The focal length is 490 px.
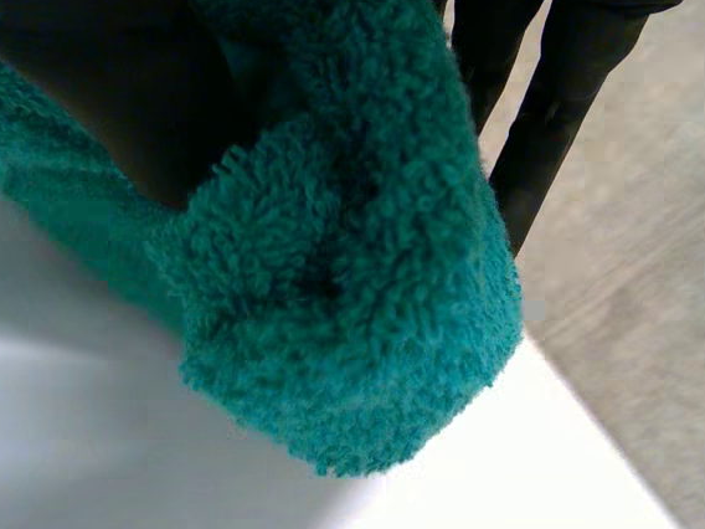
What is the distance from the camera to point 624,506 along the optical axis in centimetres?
40.8

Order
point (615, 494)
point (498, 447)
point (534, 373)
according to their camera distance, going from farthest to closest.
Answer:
point (534, 373) → point (615, 494) → point (498, 447)

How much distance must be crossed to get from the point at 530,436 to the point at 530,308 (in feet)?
0.953

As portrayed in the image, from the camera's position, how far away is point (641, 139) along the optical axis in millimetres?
587

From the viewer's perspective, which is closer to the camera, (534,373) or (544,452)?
(544,452)

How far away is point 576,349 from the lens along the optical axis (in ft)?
1.918

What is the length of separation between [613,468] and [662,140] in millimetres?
372

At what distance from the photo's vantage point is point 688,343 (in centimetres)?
52.0

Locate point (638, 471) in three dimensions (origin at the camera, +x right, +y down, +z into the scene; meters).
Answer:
(0.302, 0.219, 0.522)

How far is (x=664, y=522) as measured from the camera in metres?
0.468

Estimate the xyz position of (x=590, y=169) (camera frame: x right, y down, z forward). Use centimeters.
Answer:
(29.8, -11.9, 61.6)

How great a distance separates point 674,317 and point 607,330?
6.8 cm

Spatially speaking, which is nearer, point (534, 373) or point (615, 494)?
point (615, 494)

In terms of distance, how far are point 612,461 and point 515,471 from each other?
25.4 cm

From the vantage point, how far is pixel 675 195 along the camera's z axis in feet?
1.817

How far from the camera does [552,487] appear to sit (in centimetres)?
32.3

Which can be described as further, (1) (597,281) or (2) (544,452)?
(1) (597,281)

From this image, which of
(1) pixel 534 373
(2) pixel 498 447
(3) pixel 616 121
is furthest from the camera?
(3) pixel 616 121

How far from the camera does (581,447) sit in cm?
43.4

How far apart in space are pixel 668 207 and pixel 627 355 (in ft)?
0.569

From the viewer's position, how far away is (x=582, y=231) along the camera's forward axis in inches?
23.87

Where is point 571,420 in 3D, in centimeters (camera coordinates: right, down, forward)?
(21.3, 15.2, 48.0)

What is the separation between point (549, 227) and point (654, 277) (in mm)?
134
